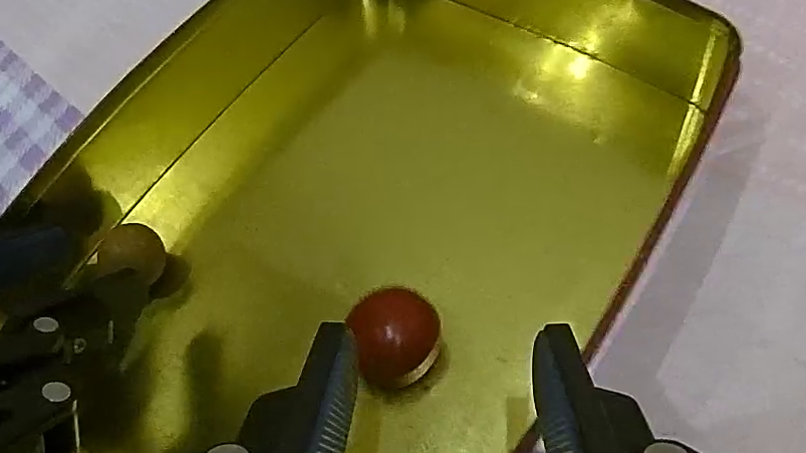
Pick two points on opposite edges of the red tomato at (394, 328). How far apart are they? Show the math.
True span ~ 2.9 cm
Endpoints: (382, 288), (412, 385)
Apparent span = sqrt((412 - 382)**2 + (385 - 288)**2) = 102 px
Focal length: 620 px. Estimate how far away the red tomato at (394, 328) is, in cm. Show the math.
Depth = focal length * true span / apparent span = 620 * 2.9 / 102 = 17.6 cm
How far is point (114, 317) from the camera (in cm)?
16.3
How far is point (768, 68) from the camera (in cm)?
23.5
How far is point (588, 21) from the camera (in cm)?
22.8
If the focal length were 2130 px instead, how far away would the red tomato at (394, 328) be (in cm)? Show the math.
Depth = focal length * true span / apparent span = 2130 * 2.9 / 102 = 60.6 cm
